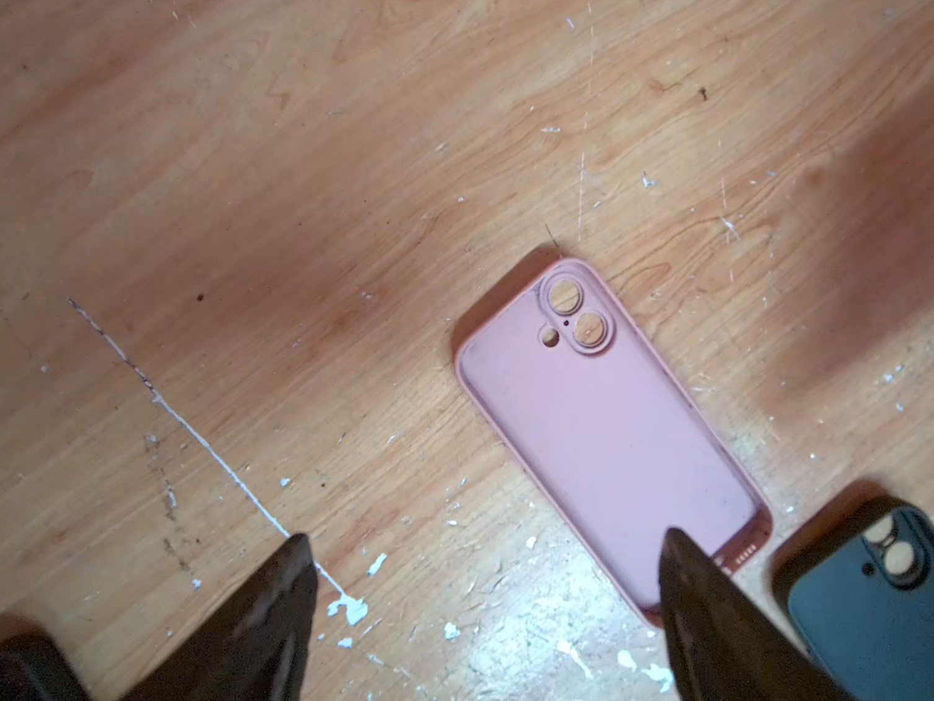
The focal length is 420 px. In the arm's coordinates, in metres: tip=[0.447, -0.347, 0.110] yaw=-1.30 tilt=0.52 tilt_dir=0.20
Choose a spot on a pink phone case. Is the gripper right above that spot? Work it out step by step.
Pink phone case: pixel (596, 418)
Where the gripper would land: (467, 448)
Offset right in the picture ≈ 0.058 m
Offset up in the picture ≈ 0.012 m
Picture right, in the arm's axes = (cos(yaw), sin(yaw)) = (cos(-1.30), sin(-1.30)) = (0.267, -0.964)
Picture up, in the arm's axes = (-sin(yaw), cos(yaw)) = (0.964, 0.267)
Move = offset right × picture right + offset up × picture up = 0.058 × (0.267, -0.964) + 0.012 × (0.964, 0.267) = (0.027, -0.053) m
New position = tip + move = (0.447, -0.347) + (0.027, -0.053) = (0.474, -0.400) m
Distance to move = √(0.027² + (-0.053)²) = 0.059 m
Lined up (within 0.02 m)? 0.059 ≥ 0.02, so no
